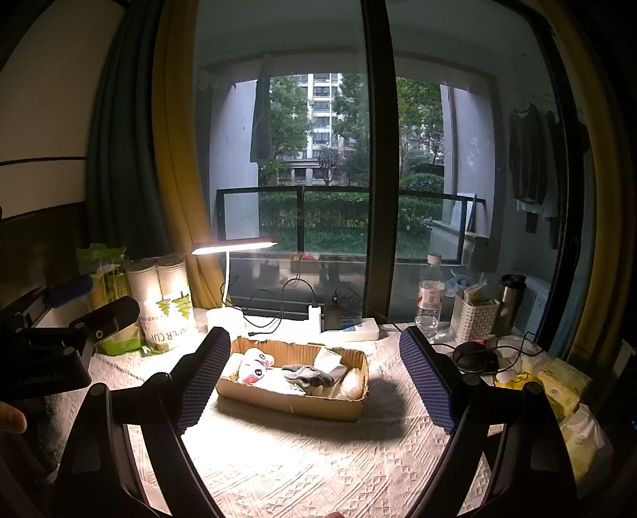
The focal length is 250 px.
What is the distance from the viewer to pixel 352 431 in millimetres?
320

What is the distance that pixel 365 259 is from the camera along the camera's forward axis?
28.74 inches

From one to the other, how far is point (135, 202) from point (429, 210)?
2.807 feet

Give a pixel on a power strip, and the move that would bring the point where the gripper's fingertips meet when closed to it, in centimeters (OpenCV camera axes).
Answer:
(350, 329), offset (8.8, 13.4, 46.4)

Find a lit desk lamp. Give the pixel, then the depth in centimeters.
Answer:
(235, 248), 42.8 centimeters

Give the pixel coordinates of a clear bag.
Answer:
(352, 382)

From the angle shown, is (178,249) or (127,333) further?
(178,249)

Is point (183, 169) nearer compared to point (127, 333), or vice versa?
point (127, 333)

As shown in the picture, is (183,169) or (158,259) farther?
(183,169)

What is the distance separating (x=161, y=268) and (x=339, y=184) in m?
0.52

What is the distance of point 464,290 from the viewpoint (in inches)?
20.03

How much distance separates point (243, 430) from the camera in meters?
0.31

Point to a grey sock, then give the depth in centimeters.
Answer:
[308,374], 36.8 centimeters

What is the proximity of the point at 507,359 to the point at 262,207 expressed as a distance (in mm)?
769

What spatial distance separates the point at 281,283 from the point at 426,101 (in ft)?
2.39

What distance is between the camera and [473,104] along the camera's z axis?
0.54 meters

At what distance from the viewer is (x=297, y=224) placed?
0.72 m

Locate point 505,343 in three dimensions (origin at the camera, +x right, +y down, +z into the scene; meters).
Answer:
(0.466, 0.203, 0.442)

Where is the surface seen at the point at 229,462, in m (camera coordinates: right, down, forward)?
(-0.123, 0.291, 0.250)

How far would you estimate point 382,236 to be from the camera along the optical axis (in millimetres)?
644

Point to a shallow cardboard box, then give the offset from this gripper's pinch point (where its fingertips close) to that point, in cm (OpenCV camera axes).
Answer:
(291, 402), offset (-3.8, 18.7, 21.0)

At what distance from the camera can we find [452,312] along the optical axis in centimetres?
57.8
